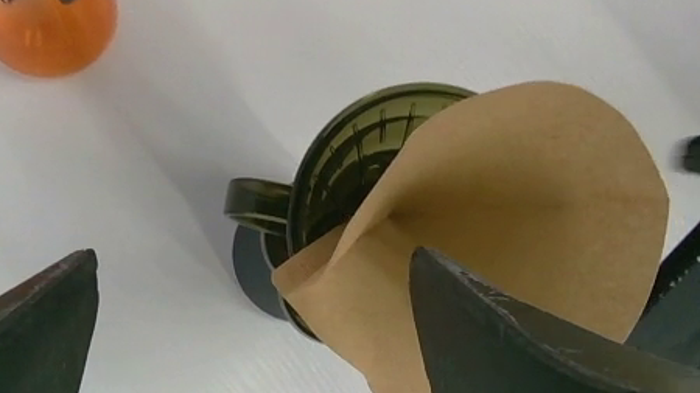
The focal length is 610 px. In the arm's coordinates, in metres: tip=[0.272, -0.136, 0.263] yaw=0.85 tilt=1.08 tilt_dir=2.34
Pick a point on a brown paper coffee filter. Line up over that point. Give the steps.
Brown paper coffee filter: pixel (529, 180)
Spot straight below the gripper: (202, 292)
Gap right in the image ≈ 0.108 m
Gap up in the image ≈ 0.033 m
Image right, in the arm's axes = (cos(yaw), sin(yaw)) = (cos(0.85), sin(0.85)) = (0.660, 0.751)
Image up, in the arm's axes = (-sin(yaw), cos(yaw)) = (-0.751, 0.660)
Move = gap right × image right + gap up × image up = 0.108 × (0.660, 0.751) + 0.033 × (-0.751, 0.660) = (0.046, 0.103) m
New position = tip + move = (0.272, -0.136) + (0.046, 0.103) = (0.318, -0.033) m
Distance to move = √(0.046² + 0.103²) = 0.113 m
Lined up before moving (within 0.02 m)? 0.113 ≥ 0.02, so no
